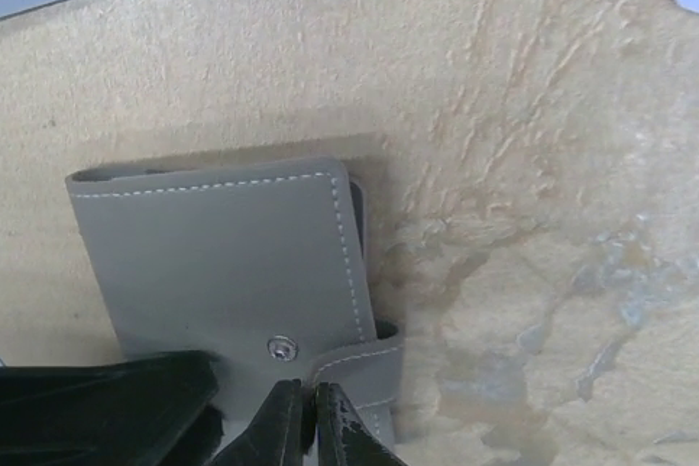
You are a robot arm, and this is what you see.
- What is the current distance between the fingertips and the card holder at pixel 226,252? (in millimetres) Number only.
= 44
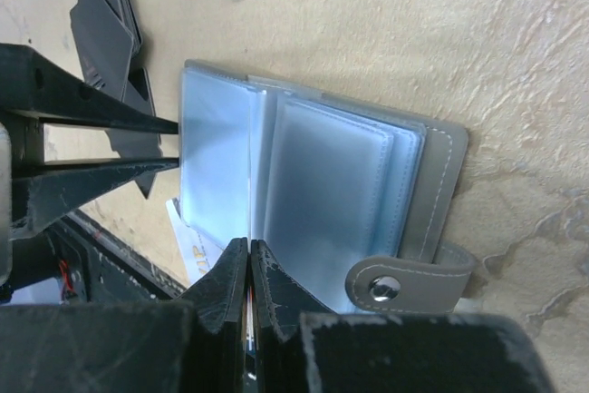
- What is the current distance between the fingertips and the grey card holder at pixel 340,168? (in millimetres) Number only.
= 47
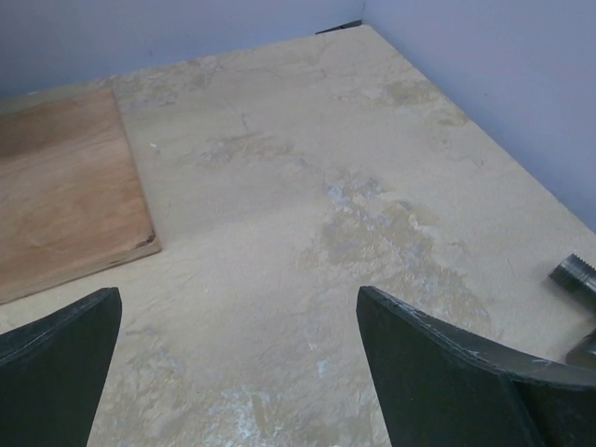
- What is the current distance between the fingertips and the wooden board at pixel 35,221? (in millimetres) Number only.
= 225
